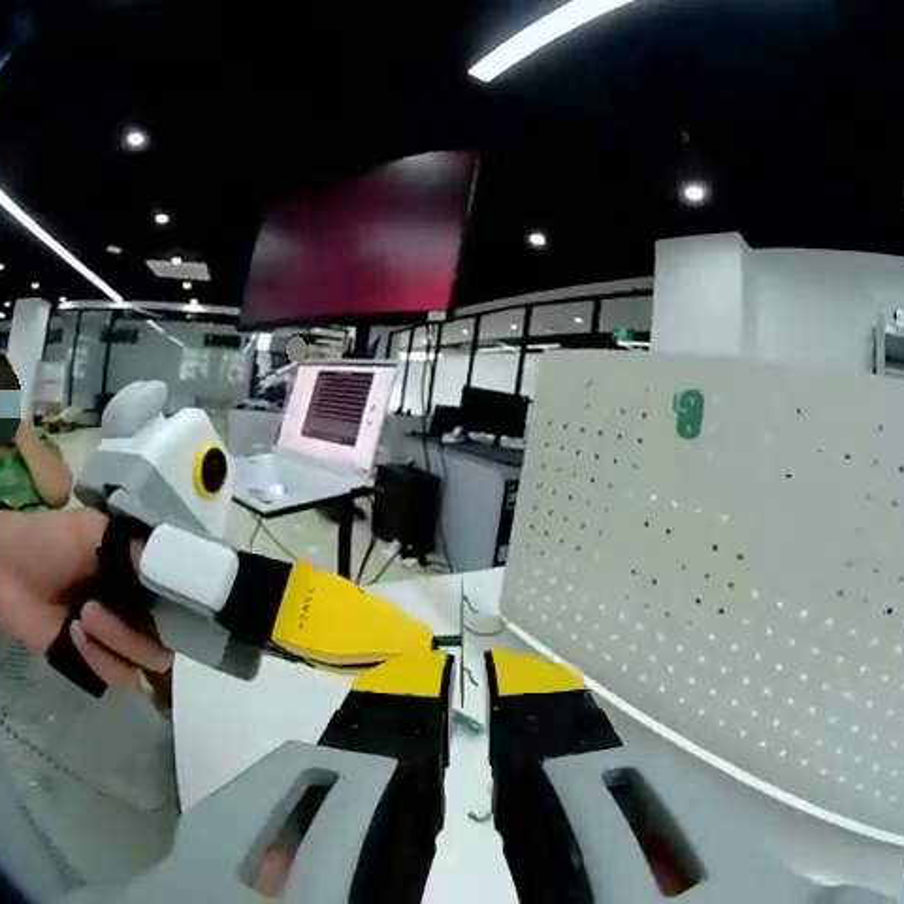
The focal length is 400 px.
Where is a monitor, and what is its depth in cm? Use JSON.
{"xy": [336, 409], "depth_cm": 81.6}
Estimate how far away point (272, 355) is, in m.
4.93
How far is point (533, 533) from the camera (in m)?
0.49
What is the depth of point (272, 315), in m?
0.74
